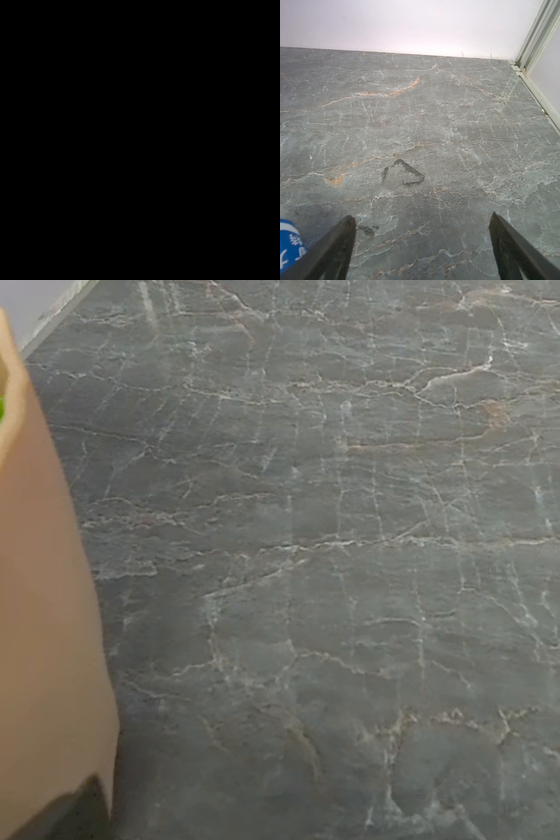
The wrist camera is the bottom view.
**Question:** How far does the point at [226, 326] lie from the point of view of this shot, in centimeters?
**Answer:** I'd say 34.7 centimeters.

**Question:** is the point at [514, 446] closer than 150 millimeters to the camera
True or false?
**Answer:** False

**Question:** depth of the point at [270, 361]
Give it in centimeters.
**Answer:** Looks like 32.7 centimeters.

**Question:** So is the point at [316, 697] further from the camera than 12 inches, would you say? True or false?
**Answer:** False

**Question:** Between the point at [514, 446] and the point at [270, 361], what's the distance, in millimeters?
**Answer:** Best guess: 123 millimeters.

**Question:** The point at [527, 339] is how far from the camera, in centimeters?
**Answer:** Depth: 31.5 centimeters.

